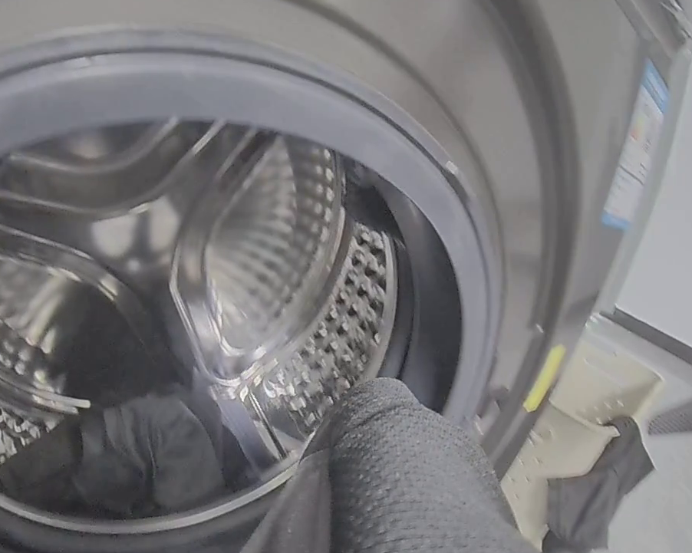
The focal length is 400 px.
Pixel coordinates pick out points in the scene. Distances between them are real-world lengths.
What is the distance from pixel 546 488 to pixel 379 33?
2.033ft

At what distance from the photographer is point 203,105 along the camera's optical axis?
92 mm

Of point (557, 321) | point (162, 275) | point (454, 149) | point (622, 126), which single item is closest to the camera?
point (454, 149)

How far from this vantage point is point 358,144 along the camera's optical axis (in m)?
0.121

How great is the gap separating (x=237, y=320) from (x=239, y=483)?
0.658ft

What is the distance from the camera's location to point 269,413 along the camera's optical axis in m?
0.487

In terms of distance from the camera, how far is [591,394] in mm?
780

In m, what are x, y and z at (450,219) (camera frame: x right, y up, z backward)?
(0.042, 0.023, -0.157)

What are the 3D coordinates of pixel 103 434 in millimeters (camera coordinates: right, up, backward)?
(-224, -151, -325)

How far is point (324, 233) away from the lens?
0.509 metres

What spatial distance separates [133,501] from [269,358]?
26.9 cm

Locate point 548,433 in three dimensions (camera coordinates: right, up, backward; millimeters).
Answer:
(283, -224, -508)

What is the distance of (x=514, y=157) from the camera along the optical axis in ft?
0.556

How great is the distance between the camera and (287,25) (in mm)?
99

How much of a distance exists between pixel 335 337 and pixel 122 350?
0.259 metres

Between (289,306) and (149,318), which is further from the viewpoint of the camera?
(289,306)

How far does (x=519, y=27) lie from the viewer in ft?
0.434

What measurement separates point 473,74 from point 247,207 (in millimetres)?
340

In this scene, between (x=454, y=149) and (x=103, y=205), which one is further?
(x=103, y=205)

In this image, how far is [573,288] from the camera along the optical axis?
247 mm

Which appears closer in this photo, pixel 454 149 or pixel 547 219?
pixel 454 149

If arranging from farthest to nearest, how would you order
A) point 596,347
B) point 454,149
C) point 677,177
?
point 677,177 > point 596,347 > point 454,149

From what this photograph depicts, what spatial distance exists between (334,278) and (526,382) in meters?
0.284
